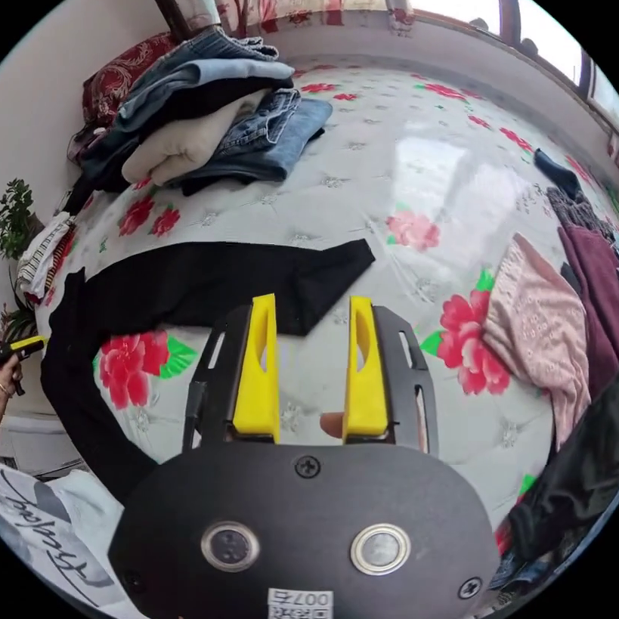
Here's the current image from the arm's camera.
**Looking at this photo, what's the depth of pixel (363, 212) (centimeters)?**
~29.5 cm

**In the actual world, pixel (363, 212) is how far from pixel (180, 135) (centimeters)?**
~34.3 cm

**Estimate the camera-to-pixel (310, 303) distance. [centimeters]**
~25.7 cm

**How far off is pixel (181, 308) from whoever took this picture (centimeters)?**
~27.9 cm

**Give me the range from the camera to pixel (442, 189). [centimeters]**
~29.4 cm

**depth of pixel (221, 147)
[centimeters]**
~31.1 cm

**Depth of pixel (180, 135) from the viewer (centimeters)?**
~24.7 cm

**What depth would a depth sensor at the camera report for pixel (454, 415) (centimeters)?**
~19.7 cm

